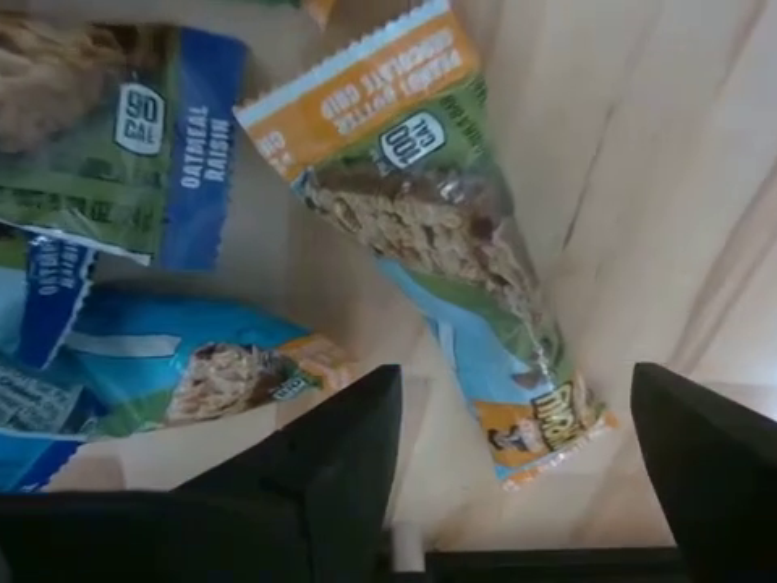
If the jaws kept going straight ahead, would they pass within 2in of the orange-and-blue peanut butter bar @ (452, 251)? Yes
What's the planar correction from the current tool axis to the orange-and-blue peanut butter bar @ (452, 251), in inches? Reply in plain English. Move the gripper 0.5in to the left and 1.0in up.
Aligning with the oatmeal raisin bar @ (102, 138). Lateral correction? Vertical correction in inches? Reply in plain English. You'd go 2.8in to the left and 2.0in up.
